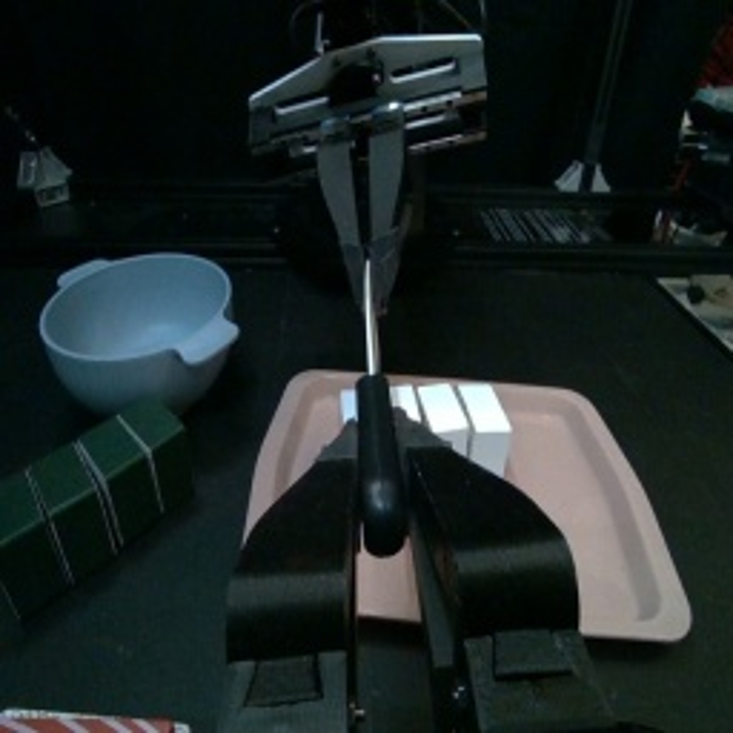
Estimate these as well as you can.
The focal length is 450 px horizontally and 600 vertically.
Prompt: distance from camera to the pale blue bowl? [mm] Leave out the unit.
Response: 339

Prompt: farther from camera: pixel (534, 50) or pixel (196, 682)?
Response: pixel (534, 50)

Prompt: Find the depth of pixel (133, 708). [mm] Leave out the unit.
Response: 180

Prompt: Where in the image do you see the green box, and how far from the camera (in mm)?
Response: (87, 502), 204 mm

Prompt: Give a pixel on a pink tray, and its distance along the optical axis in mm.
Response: (614, 502), 254 mm

